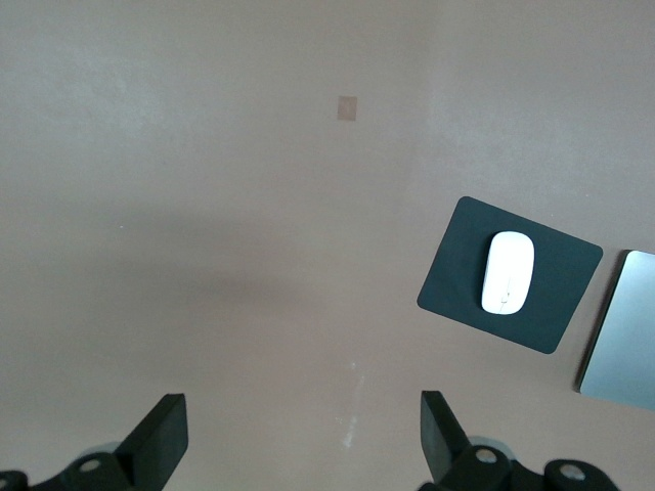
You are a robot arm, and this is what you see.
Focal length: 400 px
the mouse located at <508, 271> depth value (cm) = 50.7
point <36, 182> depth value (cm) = 54.1
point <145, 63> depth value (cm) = 50.9
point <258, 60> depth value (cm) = 50.3
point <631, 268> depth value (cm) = 51.4
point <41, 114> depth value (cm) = 52.6
